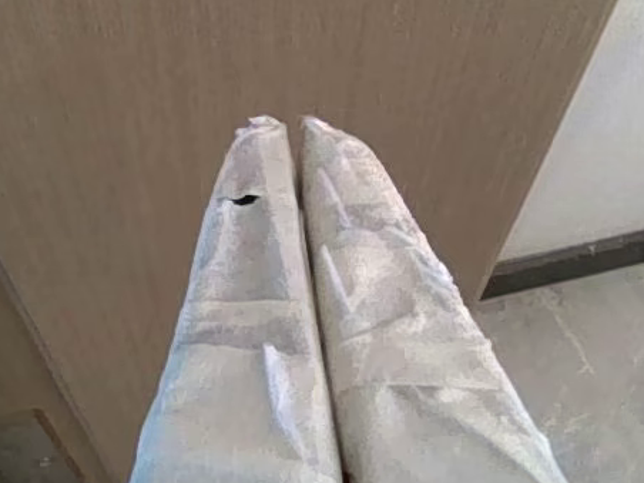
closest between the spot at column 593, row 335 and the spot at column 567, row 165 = spot at column 567, row 165
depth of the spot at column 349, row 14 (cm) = 22.2
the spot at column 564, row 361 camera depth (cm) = 81.7
